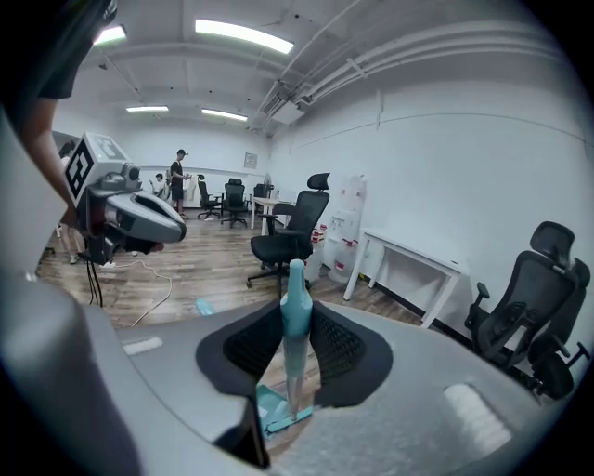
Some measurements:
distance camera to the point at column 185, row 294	39.9 in
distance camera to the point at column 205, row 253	69.9 in
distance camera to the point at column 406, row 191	48.4 in
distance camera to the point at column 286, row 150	142.6 in
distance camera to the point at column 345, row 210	67.9 in
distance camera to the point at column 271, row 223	60.7 in
